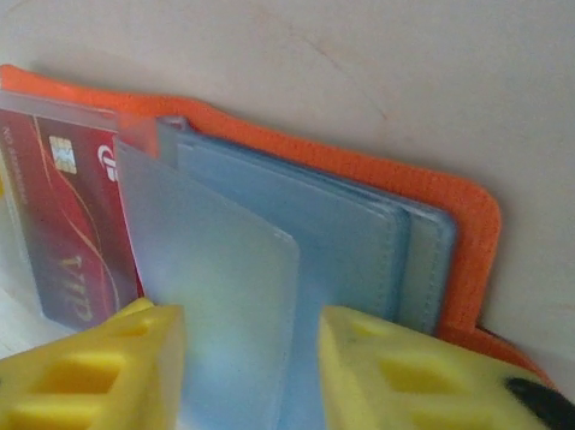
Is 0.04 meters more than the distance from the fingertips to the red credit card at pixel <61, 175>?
No
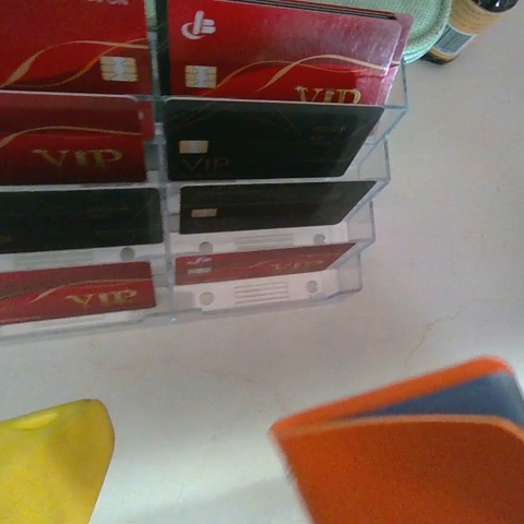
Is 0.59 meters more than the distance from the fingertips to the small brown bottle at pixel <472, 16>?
Yes
